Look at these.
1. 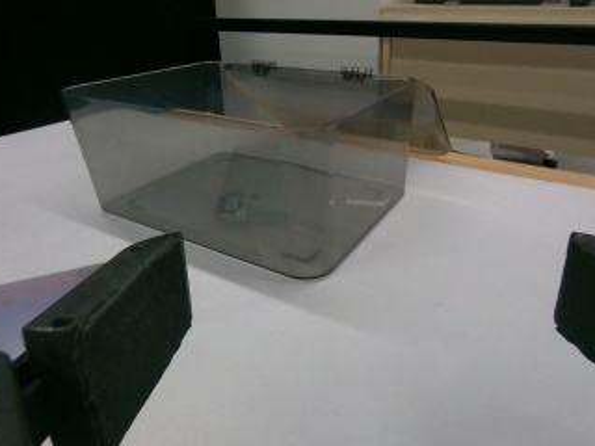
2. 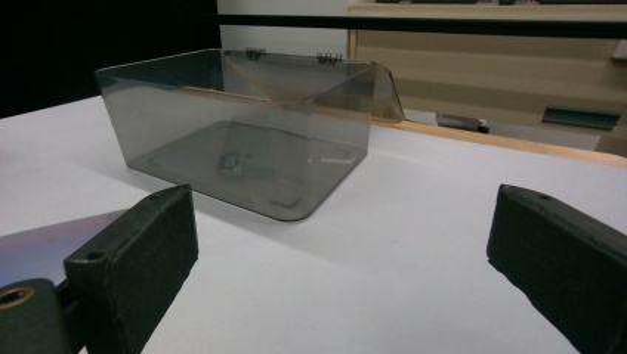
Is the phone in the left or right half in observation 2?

left

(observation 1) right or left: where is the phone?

left

